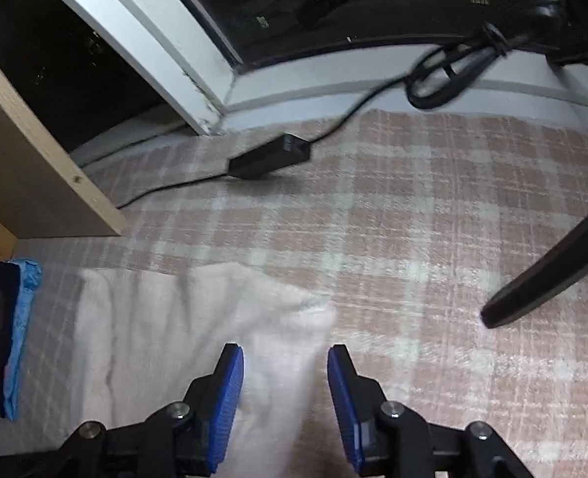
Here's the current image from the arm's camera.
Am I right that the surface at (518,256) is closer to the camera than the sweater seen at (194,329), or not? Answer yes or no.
Yes

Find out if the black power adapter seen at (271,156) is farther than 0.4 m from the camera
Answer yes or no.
No

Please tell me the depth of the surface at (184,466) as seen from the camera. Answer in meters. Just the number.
0.058

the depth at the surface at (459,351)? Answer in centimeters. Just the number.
12.5

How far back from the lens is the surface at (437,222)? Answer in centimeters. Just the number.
15.9

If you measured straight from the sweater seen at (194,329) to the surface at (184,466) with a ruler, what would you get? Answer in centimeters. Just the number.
13.4

